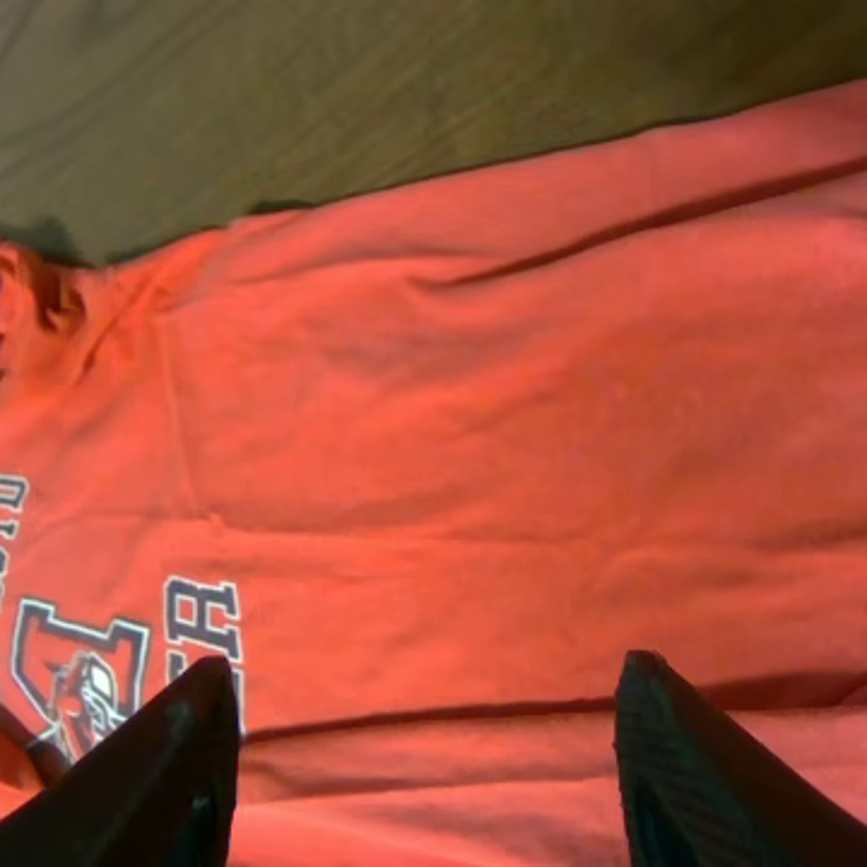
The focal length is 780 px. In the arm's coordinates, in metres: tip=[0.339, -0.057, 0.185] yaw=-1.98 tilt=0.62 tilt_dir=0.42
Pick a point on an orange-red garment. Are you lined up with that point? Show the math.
Orange-red garment: at (714, 393)
Where the gripper would land, going straight down: (692, 521)
Offset right in the picture ~ 0.006 m
Offset up in the picture ~ 0.043 m
Picture right, in the arm's axes = (cos(yaw), sin(yaw)) = (cos(-1.98), sin(-1.98)) = (-0.398, -0.917)
Picture up, in the arm's axes = (-sin(yaw), cos(yaw)) = (0.917, -0.398)
Move = offset right * picture right + offset up * picture up = 0.006 * (-0.398, -0.917) + 0.043 * (0.917, -0.398) = (0.037, -0.023) m
Goal = tip + move = (0.339, -0.057) + (0.037, -0.023) = (0.376, -0.080) m
Distance to move = sqrt(0.037**2 + (-0.023)**2) = 0.044 m
Lined up (within 0.02 m)? 0.044 >= 0.02, so no
